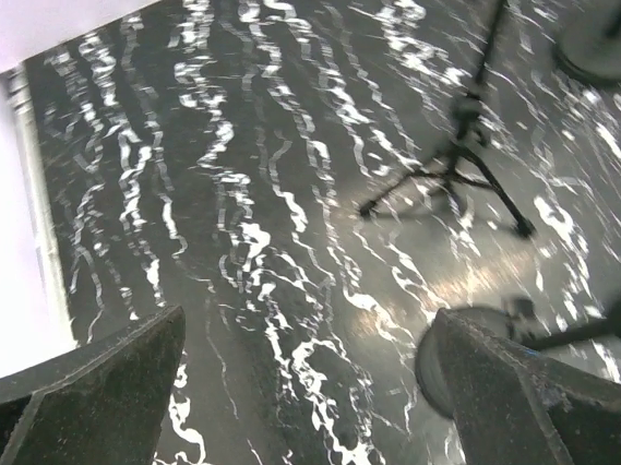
TCP to the emptied stand near 473,135 along tool axis: 26.0 cm
TCP lateral offset to the emptied stand near 473,135: right 14.7 cm
